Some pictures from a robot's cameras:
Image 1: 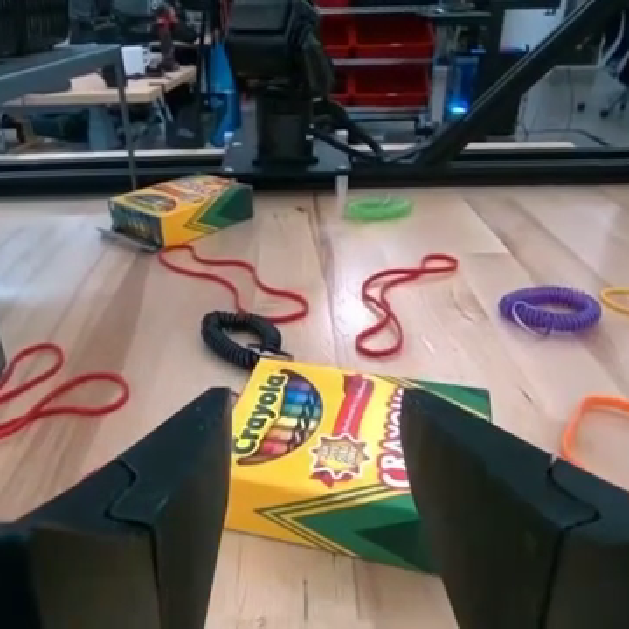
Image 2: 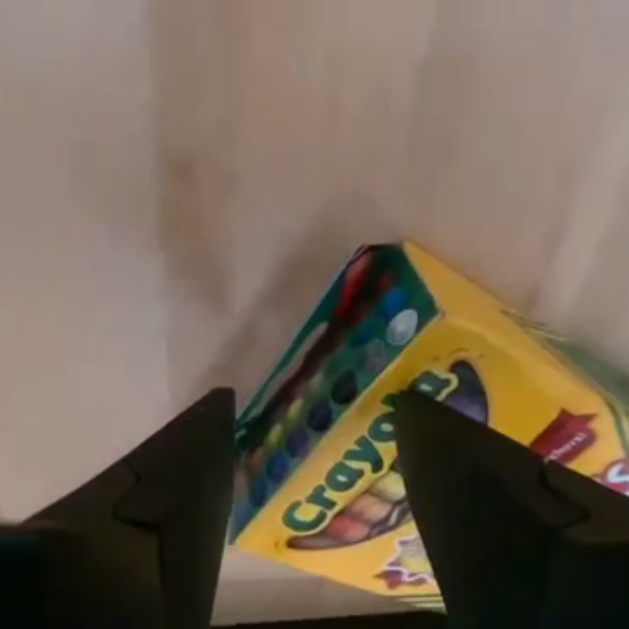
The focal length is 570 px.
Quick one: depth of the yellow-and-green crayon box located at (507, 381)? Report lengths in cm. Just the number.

10.4

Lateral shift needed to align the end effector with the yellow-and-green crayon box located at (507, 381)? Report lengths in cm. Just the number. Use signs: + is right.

3.4

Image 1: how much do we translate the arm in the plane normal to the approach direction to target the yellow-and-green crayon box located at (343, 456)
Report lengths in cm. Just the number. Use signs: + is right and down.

(1.6, 5.6)

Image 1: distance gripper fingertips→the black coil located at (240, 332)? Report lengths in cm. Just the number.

21.4

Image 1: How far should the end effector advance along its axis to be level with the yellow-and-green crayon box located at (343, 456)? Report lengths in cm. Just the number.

7.2

